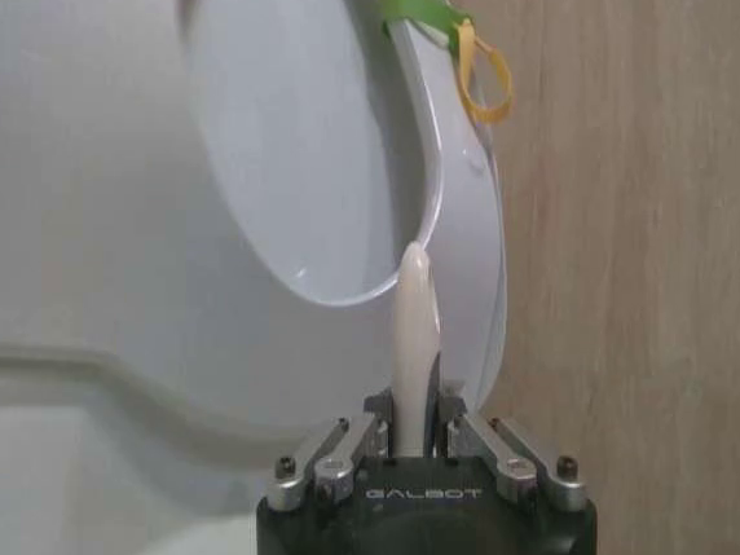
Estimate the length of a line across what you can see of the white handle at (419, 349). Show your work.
Real size ~ 2.1 cm
Edges: (394, 349), (441, 349)
Apparent size = 441 - 394 = 47 px
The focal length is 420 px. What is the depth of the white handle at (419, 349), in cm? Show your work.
Depth = focal length * real size / apparent size = 420 * 2.1 / 47 = 18.8 cm
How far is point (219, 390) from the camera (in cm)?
22.8
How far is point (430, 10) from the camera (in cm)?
38.3
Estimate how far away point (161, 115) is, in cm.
19.4
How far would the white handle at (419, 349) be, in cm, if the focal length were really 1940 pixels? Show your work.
Depth = focal length * real size / apparent size = 1940 * 2.1 / 47 = 86.7 cm
